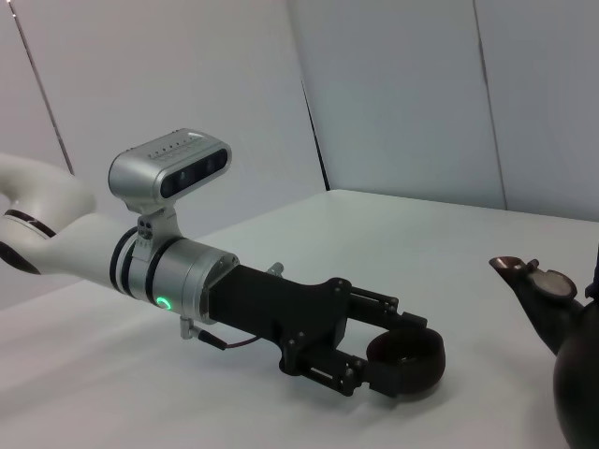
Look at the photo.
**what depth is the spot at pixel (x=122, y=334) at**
60 cm

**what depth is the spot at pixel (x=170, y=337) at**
56 cm

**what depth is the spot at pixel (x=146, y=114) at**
84 cm

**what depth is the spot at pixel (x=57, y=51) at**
77 cm

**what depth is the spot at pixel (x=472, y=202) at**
75 cm

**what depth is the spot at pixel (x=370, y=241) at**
70 cm

